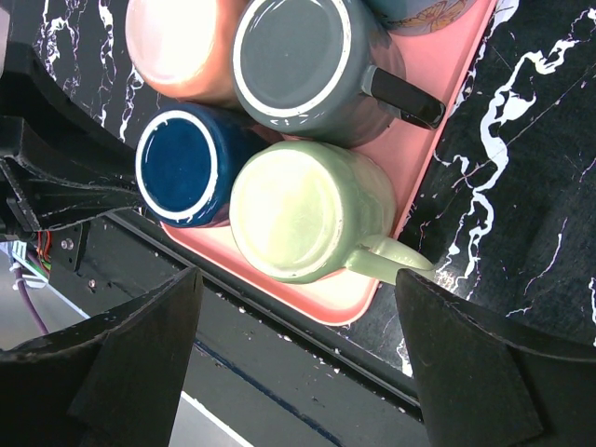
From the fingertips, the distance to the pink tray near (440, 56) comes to 183 millimetres.
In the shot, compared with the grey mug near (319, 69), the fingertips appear lower.
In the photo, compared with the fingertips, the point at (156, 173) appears higher.
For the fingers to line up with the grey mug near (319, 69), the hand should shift 11 millimetres right.
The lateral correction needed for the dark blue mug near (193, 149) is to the left.
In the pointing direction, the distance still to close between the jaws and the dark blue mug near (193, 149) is 105 millimetres.
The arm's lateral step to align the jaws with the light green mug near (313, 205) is 8 millimetres right.
